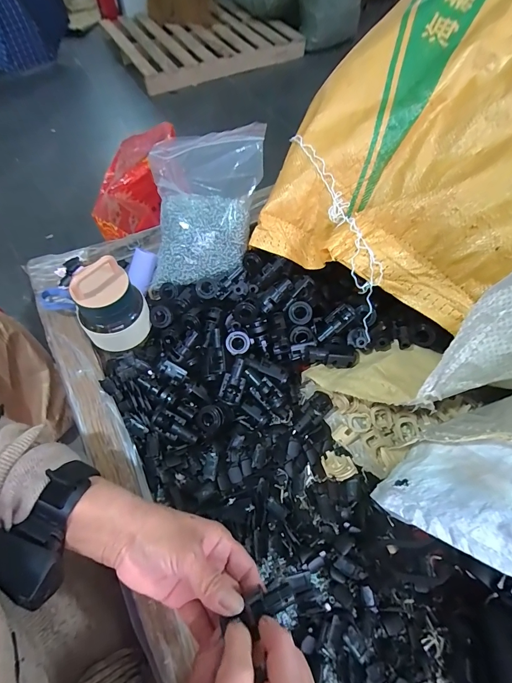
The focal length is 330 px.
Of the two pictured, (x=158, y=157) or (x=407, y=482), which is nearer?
(x=407, y=482)

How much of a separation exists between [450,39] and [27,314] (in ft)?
4.722

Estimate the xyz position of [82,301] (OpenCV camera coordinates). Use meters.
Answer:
(-0.181, -0.042, 0.332)

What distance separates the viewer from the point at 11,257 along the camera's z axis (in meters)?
1.388

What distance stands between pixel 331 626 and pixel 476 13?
2.083ft

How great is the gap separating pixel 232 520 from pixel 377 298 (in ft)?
0.990

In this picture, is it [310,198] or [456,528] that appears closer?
[456,528]

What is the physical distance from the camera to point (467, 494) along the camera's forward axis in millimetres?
269

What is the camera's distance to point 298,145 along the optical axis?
41.0 centimetres

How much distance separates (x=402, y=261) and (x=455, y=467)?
21.6 centimetres

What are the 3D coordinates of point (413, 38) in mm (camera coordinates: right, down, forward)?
(178, -347, 379)

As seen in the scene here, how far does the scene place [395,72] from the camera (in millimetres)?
383

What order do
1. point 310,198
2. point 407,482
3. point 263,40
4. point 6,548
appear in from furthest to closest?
point 263,40, point 310,198, point 407,482, point 6,548

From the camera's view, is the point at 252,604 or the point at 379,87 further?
the point at 379,87

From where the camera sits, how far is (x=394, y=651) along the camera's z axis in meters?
0.281

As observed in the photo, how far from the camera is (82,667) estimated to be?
27.3cm

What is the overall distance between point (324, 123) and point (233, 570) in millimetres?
474

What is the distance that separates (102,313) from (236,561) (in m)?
0.265

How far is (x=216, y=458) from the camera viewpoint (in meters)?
0.355

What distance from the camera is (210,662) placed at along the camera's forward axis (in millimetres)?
220

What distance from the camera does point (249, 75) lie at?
229.5cm

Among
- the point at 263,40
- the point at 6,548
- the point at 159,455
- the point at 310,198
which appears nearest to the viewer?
the point at 6,548

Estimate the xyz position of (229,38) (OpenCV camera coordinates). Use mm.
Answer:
(-181, -2005, 2135)
